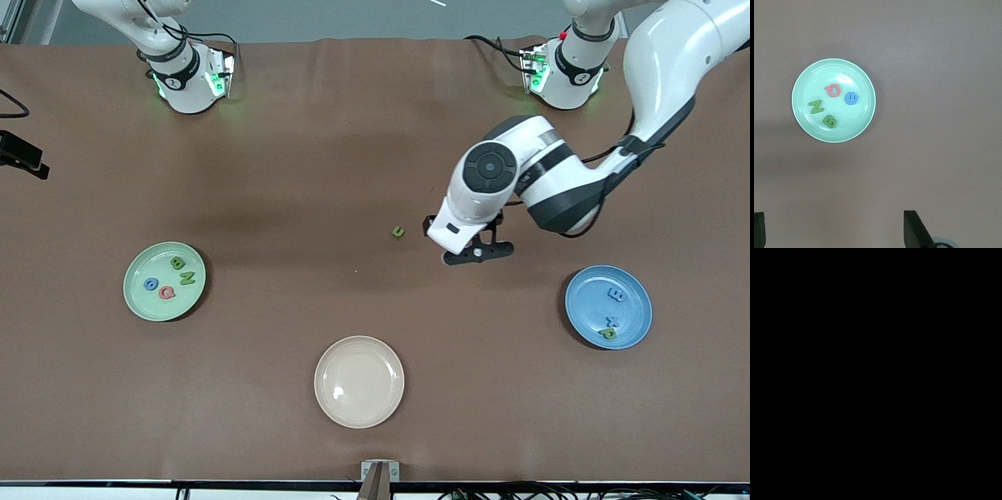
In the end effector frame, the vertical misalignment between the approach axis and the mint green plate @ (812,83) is 124 millimeters up.
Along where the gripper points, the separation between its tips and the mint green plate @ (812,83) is 422 millimeters.
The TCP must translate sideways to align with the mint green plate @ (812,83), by 76 millimeters to the left.
